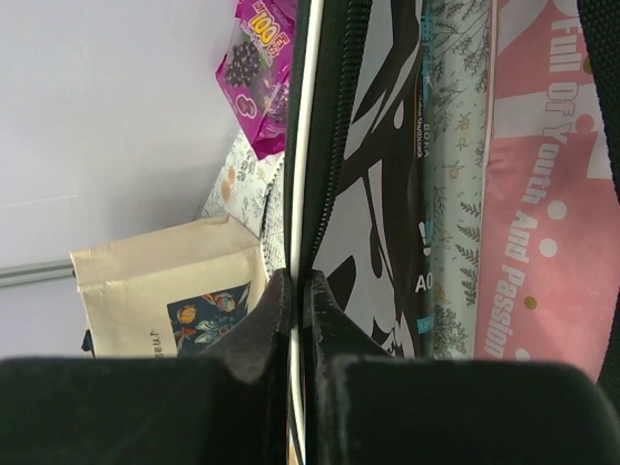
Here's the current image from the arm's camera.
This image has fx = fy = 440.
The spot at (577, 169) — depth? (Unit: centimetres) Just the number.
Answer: 25.9
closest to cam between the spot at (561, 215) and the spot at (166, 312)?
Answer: spot at (561, 215)
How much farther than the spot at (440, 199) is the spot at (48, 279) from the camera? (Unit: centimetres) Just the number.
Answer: 42.9
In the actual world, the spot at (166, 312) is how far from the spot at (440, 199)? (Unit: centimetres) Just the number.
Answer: 40.1
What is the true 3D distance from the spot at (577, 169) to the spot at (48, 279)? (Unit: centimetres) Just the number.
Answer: 87.6
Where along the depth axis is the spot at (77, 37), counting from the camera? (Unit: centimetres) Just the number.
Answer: 46.3
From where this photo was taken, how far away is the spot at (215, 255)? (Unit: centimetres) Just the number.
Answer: 63.6
